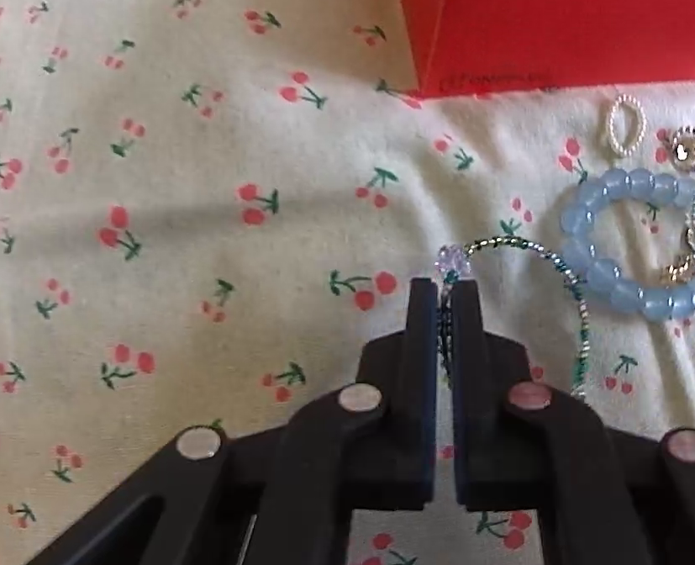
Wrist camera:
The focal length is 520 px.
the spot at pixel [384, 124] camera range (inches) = 6.2
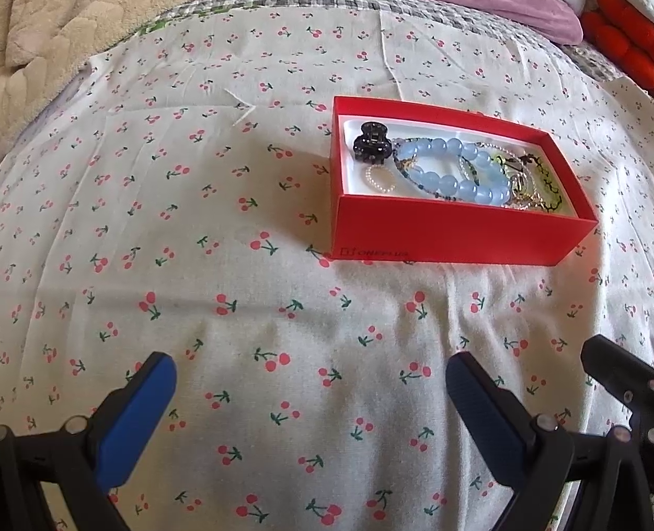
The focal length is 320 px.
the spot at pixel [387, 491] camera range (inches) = 5.2
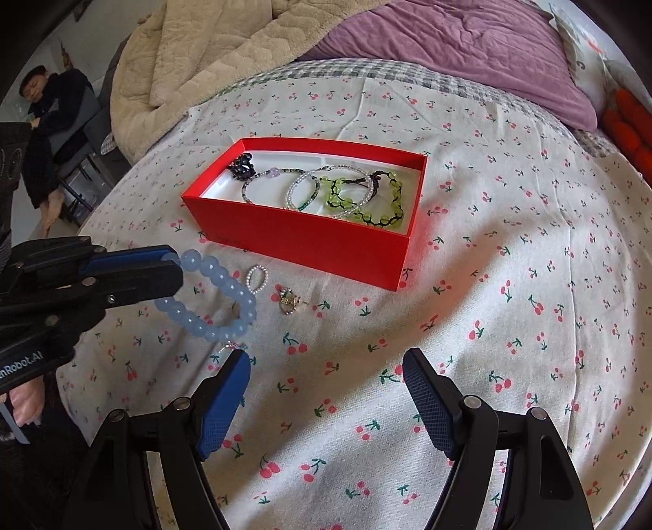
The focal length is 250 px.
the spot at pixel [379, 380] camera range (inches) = 5.0
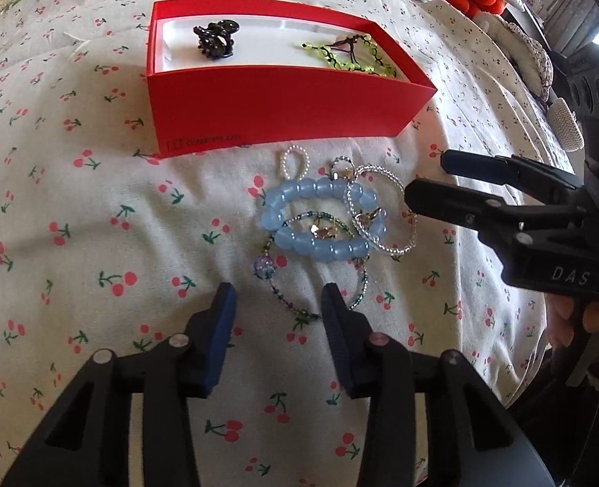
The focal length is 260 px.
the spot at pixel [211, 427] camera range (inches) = 3.7
